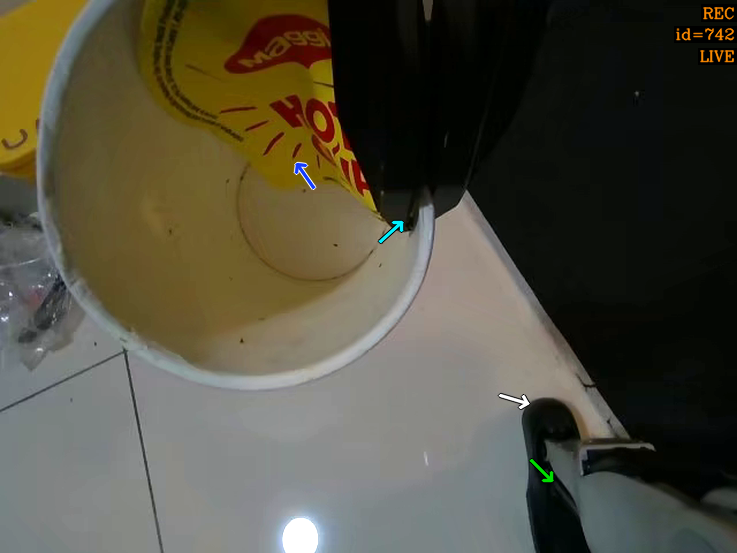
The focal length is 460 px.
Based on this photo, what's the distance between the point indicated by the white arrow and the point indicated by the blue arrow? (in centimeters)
~52.3 cm
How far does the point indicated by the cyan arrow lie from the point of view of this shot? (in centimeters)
~9.5 cm
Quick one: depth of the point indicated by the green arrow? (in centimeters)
~52.5 cm
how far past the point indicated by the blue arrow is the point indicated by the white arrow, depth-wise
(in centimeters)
~42.9 cm
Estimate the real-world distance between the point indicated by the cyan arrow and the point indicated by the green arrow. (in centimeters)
~53.4 cm
